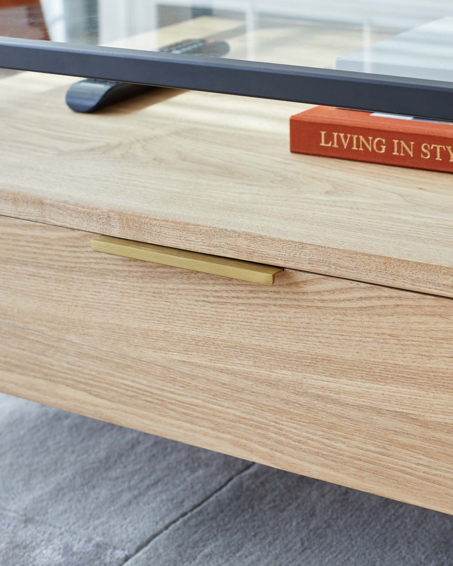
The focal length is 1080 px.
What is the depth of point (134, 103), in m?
1.029
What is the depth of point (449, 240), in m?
0.731
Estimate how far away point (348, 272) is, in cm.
73.2
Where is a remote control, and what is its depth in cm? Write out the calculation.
Pixel: (123, 91)
Endpoints: (68, 106), (225, 41)
Apparent size = sqrt((225 - 68)^2 + (106 - 41)^2) = 170 px
Real size: about 15.6 cm
Depth = focal length * real size / apparent size = 1080 * 15.6 / 170 = 99.1 cm
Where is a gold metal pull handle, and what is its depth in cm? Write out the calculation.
Pixel: (186, 259)
Endpoints: (91, 241), (274, 277)
Apparent size = sqrt((274 - 91)^2 + (277 - 241)^2) = 187 px
Real size: about 13.5 cm
Depth = focal length * real size / apparent size = 1080 * 13.5 / 187 = 78.0 cm
